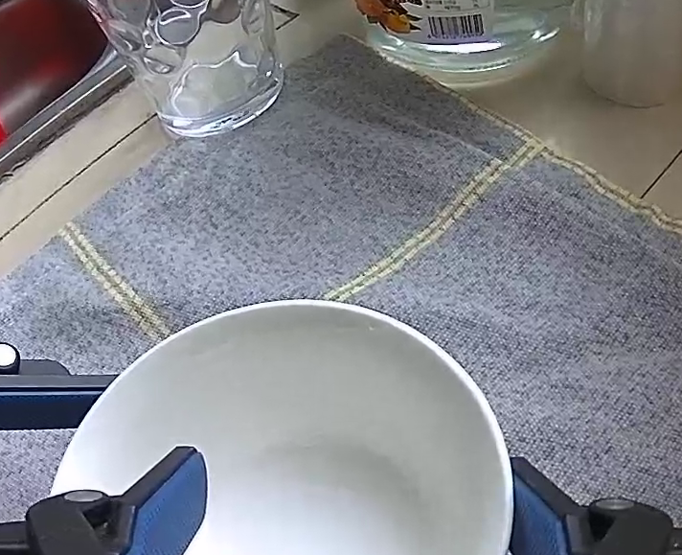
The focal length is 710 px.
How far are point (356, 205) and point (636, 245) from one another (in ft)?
0.339

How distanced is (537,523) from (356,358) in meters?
0.063

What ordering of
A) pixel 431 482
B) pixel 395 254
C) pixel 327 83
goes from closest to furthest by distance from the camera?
1. pixel 431 482
2. pixel 395 254
3. pixel 327 83

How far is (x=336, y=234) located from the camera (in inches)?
10.35

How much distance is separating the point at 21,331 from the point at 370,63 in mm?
191

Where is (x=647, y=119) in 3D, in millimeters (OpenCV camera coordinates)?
(126, -66, 272)

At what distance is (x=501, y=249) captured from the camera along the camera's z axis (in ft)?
0.801

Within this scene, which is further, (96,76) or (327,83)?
(96,76)

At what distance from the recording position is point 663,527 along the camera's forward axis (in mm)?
84

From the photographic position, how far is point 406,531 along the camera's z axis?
147 mm

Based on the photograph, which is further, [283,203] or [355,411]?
[283,203]

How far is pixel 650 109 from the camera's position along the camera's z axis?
0.902 ft

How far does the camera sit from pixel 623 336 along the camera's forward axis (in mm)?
213

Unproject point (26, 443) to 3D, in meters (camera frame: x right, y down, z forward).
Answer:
(-0.112, 0.058, 0.232)

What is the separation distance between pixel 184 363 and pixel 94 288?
117 millimetres

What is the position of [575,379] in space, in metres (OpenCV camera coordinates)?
(0.071, 0.031, 0.208)

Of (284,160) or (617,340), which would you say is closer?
(617,340)

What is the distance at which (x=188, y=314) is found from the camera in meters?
0.249

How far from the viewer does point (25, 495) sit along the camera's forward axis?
0.219 metres

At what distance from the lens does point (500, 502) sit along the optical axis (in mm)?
124

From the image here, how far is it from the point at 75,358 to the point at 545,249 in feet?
0.572

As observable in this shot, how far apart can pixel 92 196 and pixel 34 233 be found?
31 millimetres

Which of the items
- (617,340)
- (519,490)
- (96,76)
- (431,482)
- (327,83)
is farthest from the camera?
(96,76)
